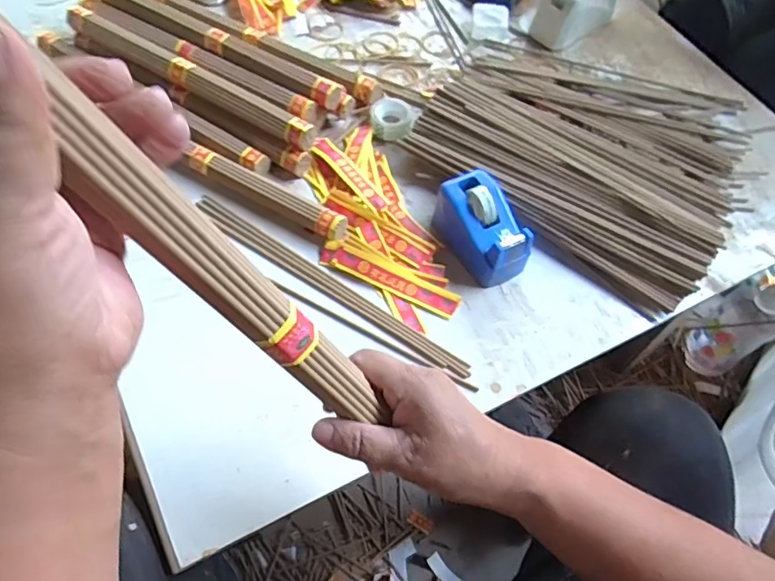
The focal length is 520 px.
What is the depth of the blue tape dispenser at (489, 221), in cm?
50.0
